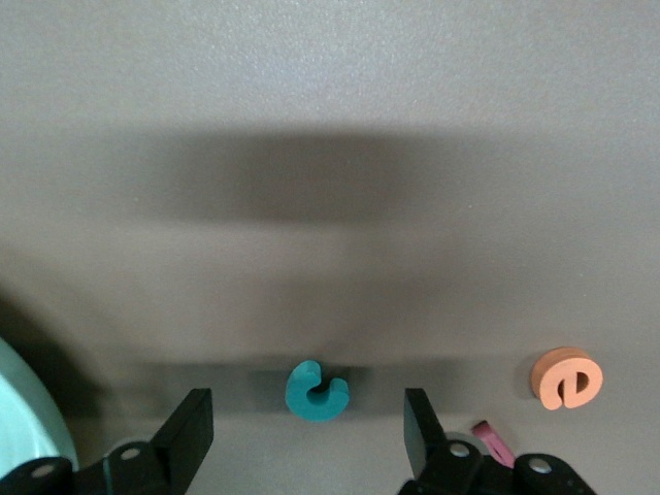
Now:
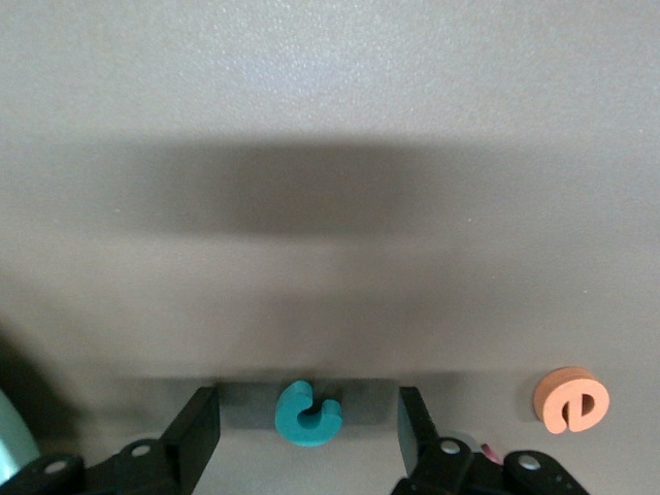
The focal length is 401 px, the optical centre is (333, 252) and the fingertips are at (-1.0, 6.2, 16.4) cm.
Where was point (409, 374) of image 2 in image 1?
[413, 354]
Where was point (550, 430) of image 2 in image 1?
[546, 406]
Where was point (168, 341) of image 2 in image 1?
[183, 324]
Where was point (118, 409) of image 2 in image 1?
[137, 388]
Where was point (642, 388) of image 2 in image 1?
[635, 366]
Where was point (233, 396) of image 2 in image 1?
[245, 374]
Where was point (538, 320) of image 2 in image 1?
[536, 302]
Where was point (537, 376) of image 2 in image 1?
[535, 356]
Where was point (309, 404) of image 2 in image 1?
[318, 382]
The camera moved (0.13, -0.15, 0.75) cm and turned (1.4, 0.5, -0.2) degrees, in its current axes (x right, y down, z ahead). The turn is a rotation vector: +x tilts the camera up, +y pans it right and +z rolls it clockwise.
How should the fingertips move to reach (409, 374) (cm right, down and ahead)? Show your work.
Same point in image 1: (413, 354)
Lens distortion: small
Corrected for the turn = (413, 354) rotated by (-1.4, -0.5, 0.2) degrees = (410, 365)
Parallax in y = 365 - 374 = -9 px, too small to triangulate
Depth by eye ~ 15.2 cm
Right of the camera = (x - centre x) * depth / focal length = (409 - 333) * 15.2 / 401 = 2.9 cm
Down from the camera = (y - centre y) * depth / focal length = (374 - 252) * 15.2 / 401 = 4.6 cm
Offset = (right, down, depth) - fingertips = (2.9, 4.6, 15.2) - (-1.0, 6.2, 16.4) = (3.9, -1.6, -1.2) cm
Between the fingers? maybe
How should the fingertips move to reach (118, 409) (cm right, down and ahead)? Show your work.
Same point in image 1: (137, 388)
Lens distortion: small, but the parallax is too slight for a reliable depth
Depth by eye ~ 15.3 cm
Right of the camera = (x - centre x) * depth / focal length = (118 - 333) * 15.3 / 401 = -8.2 cm
Down from the camera = (y - centre y) * depth / focal length = (409 - 252) * 15.3 / 401 = 6.0 cm
Offset = (right, down, depth) - fingertips = (-8.2, 6.0, 15.3) - (-1.0, 6.2, 16.4) = (-7.2, -0.2, -1.1) cm
Between the fingers? no
